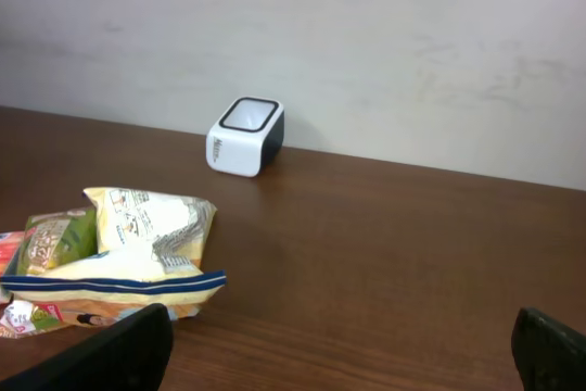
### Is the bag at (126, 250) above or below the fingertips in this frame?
above

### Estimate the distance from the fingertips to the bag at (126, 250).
8.7 in

